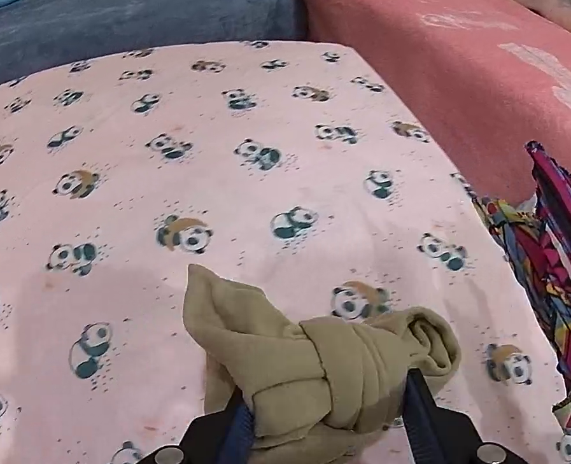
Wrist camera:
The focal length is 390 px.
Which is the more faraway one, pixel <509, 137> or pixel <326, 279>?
Pixel <509, 137>.
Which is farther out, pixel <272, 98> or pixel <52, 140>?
Pixel <272, 98>.
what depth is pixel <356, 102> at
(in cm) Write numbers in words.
Thirty-seven centimetres.
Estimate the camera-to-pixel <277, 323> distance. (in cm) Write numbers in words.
Eleven centimetres.
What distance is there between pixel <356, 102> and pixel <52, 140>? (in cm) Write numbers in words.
Twenty-nine centimetres.
